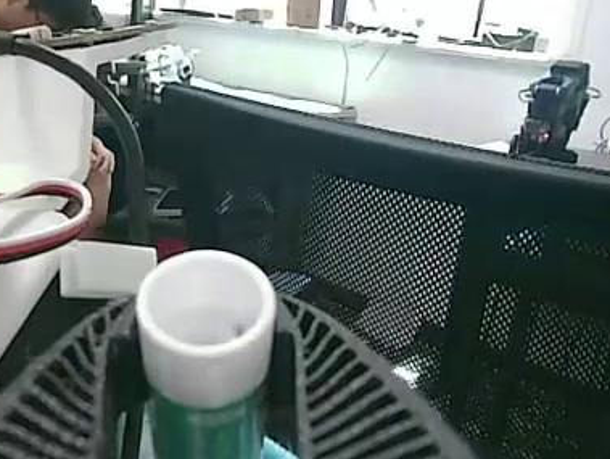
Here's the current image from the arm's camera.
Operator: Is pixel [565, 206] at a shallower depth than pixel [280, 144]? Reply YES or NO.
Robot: YES
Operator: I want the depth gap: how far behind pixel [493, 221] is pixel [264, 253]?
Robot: My estimate is 5in.
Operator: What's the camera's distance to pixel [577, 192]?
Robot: 17in.
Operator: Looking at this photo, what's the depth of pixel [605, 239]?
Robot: Close to 17in.
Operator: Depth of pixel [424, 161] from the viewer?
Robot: 19in.
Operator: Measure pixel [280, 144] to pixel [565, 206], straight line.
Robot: Somewhere around 8in.
